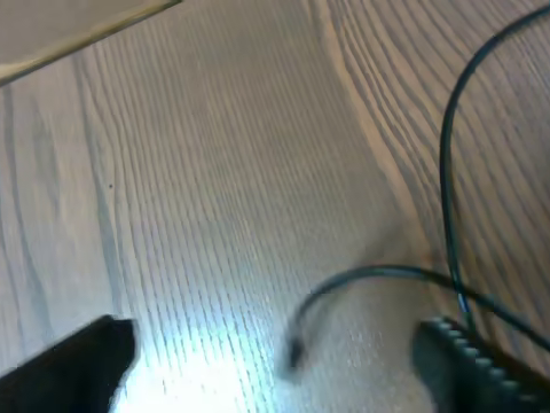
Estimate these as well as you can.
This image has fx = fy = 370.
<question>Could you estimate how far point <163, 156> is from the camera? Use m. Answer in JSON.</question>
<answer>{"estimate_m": 0.263}</answer>
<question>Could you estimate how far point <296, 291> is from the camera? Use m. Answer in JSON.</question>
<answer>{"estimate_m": 0.221}</answer>
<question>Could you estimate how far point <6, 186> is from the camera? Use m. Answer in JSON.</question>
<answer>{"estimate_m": 0.287}</answer>
